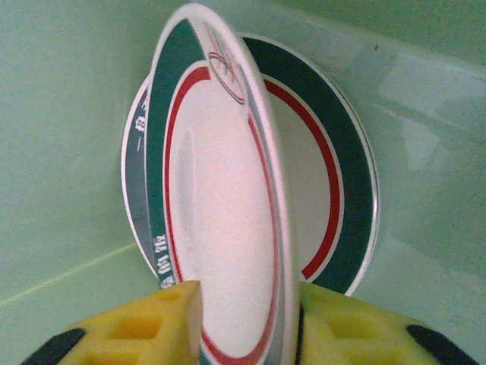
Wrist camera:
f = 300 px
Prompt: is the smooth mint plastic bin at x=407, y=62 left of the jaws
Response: no

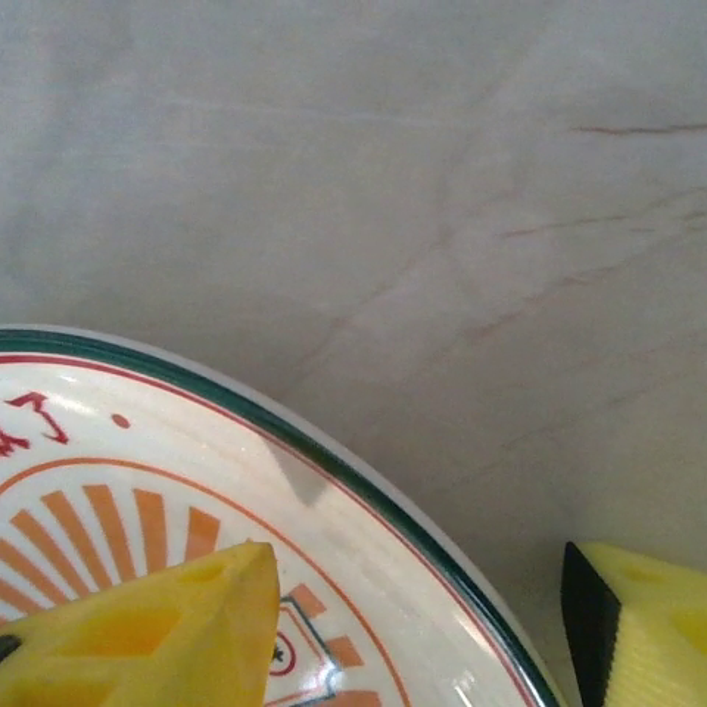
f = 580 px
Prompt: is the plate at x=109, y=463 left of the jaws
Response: yes

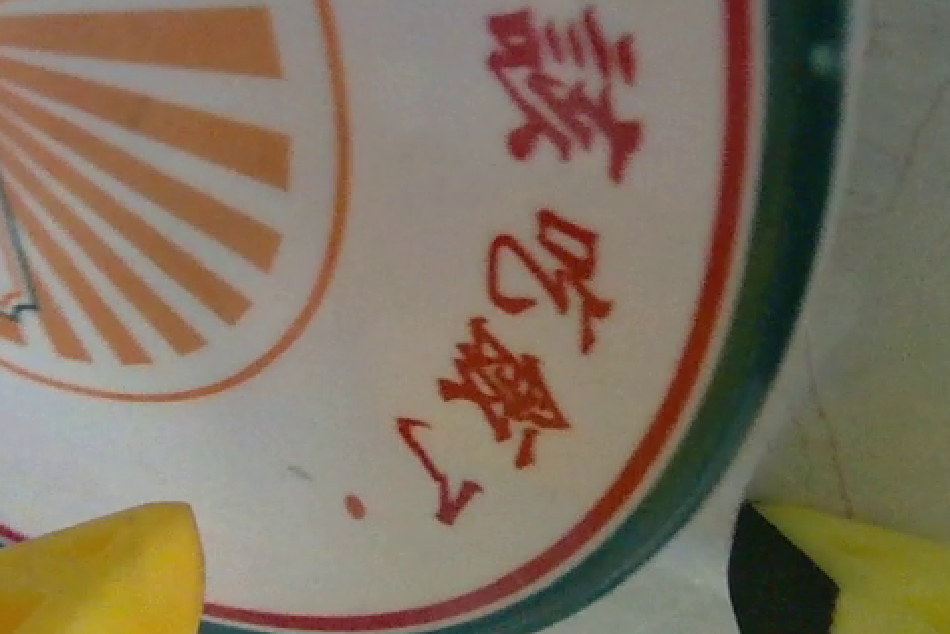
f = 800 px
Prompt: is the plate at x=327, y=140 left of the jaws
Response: yes

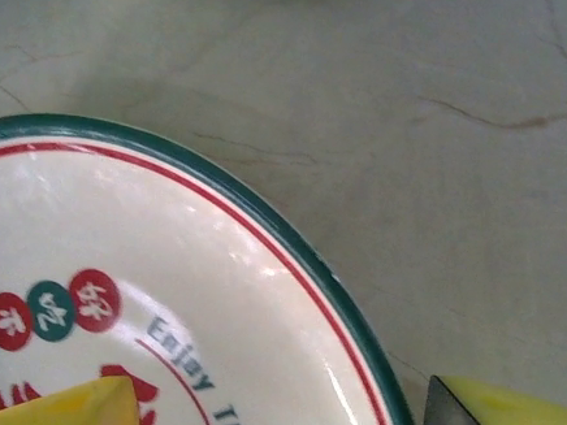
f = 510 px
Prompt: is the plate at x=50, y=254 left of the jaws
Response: yes

